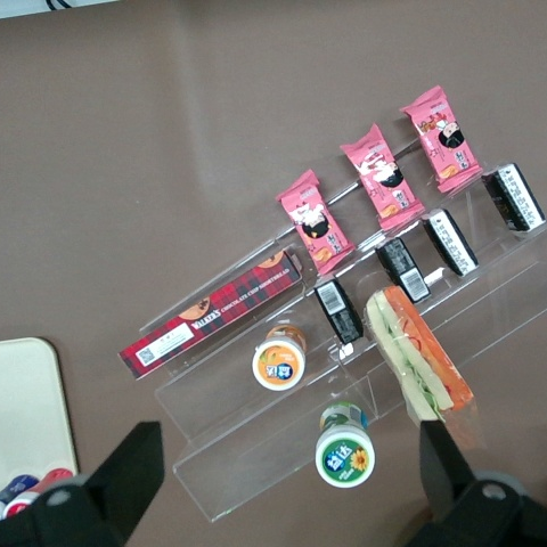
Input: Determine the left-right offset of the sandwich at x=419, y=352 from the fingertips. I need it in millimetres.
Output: 100 millimetres right or so.
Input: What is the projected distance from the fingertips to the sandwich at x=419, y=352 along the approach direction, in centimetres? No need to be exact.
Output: Close to 26 centimetres.
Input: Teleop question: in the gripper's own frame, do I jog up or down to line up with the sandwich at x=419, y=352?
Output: Move down.
